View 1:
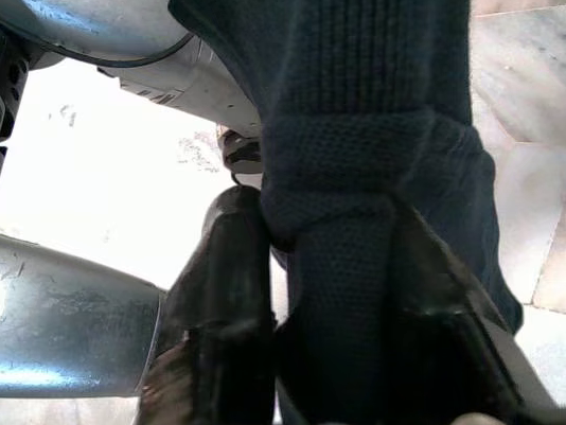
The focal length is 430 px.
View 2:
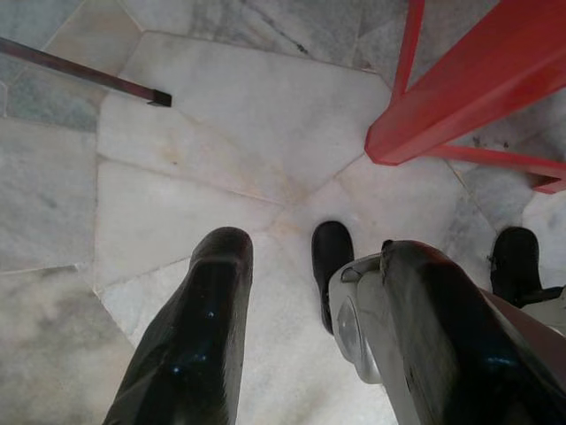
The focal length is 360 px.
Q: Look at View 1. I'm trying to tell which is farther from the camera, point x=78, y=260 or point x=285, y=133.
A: From the camera's viewpoint, the farther of point x=78, y=260 and point x=285, y=133 is point x=78, y=260.
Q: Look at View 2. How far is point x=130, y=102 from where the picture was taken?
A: The photo places point x=130, y=102 at a depth of 0.635m.
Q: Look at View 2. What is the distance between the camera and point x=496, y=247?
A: The distance from the camera to point x=496, y=247 is 0.627m.
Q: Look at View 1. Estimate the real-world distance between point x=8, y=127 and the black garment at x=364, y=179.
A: The real-world distance between point x=8, y=127 and the black garment at x=364, y=179 is approximately 0.272m.
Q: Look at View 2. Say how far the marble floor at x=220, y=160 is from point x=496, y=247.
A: Point x=496, y=247 lies at a distance from the marble floor at x=220, y=160 of about 0.516m.
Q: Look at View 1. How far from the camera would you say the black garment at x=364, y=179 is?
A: The estimated depth of the black garment at x=364, y=179 from the camera is 0.066m.
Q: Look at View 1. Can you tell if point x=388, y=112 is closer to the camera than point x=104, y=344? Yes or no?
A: yes
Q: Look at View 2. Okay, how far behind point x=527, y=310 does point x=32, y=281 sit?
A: Subtracting the depth of point x=527, y=310 from that of point x=32, y=281 gives 0.104m.
